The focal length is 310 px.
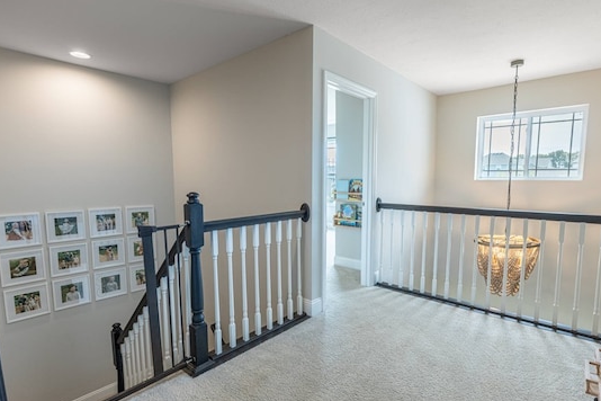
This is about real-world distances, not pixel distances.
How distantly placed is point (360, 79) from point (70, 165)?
3260 mm

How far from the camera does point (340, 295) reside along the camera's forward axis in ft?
10.5

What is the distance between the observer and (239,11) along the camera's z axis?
242cm

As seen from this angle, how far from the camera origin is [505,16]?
2.27 meters

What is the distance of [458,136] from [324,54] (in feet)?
8.78

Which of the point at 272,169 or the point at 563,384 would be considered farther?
the point at 272,169

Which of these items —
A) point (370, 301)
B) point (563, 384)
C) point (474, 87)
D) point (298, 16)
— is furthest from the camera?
point (474, 87)

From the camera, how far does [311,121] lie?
2640mm

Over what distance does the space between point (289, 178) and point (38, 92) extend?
108 inches

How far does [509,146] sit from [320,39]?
10.0 feet

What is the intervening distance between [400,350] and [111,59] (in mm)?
3867

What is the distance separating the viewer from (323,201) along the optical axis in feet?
9.15

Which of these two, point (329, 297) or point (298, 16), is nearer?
point (298, 16)

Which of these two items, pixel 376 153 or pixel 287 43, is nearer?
pixel 287 43

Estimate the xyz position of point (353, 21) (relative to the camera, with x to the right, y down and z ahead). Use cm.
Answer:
(43, -140, 250)

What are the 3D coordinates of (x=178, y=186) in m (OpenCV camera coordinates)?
(-1.66, -0.18, 4.40)

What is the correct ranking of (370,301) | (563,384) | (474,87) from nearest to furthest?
1. (563,384)
2. (370,301)
3. (474,87)

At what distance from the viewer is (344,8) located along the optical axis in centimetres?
230

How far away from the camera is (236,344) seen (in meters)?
2.27

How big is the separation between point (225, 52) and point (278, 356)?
112 inches

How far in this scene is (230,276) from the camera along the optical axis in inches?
89.0

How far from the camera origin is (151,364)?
303 cm

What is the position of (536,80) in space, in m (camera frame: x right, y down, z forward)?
(2.90, -1.46, 3.70)
